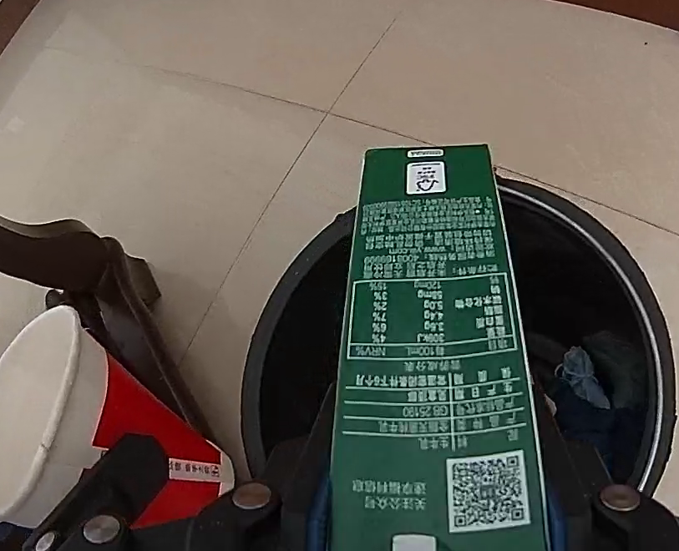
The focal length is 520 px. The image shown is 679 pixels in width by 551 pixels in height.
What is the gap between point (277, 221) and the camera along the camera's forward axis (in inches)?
26.36

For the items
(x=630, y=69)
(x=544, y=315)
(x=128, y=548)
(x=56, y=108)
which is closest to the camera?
(x=128, y=548)

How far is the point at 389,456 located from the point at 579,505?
0.114 feet

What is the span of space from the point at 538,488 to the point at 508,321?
1.41 inches

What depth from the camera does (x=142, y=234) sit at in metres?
0.810

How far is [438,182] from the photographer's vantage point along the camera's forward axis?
0.435 feet

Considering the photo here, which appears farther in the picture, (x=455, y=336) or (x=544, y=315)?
(x=544, y=315)

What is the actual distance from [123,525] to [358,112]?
0.651 metres

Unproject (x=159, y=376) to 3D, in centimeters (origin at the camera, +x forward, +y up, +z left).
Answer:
(55.1, -11.3, 20.8)

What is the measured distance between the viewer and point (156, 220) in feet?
2.636

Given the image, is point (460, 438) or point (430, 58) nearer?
point (460, 438)

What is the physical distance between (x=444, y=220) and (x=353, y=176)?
1.717ft

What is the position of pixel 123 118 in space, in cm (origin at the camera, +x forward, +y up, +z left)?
(99.6, 32.6, 47.4)

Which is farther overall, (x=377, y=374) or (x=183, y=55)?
(x=183, y=55)

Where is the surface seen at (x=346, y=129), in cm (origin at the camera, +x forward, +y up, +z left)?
(66.7, 19.3, -0.6)

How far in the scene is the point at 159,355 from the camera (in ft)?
1.866

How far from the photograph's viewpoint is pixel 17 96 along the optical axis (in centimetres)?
155.8

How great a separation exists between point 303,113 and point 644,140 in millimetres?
463

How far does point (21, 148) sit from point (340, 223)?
56.84 inches

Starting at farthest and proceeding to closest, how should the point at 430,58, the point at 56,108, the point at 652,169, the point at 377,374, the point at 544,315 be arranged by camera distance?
1. the point at 56,108
2. the point at 430,58
3. the point at 652,169
4. the point at 544,315
5. the point at 377,374

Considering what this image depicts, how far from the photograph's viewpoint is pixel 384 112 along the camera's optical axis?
2.120 feet

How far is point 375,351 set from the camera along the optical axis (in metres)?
0.104

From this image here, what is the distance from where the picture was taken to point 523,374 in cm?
9.2
